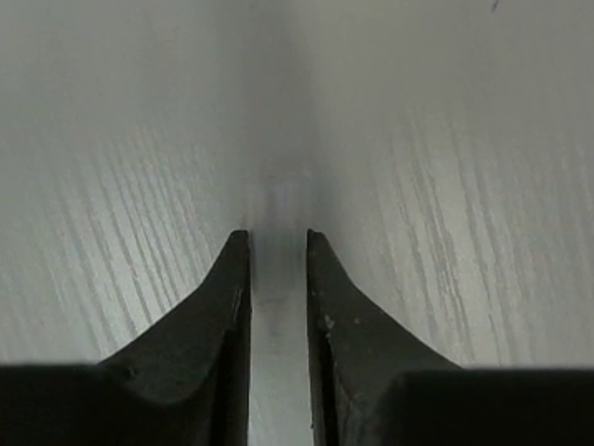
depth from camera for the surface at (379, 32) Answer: 5.6 inches
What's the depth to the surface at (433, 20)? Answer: 5.6 inches
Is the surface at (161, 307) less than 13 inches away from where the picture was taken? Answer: yes
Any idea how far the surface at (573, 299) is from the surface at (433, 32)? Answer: 2.8 inches
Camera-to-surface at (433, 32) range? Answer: 5.6 inches
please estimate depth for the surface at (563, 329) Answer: 6.3 inches
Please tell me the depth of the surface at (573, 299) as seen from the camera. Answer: 6.2 inches
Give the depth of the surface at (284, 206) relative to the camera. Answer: 6.0 inches
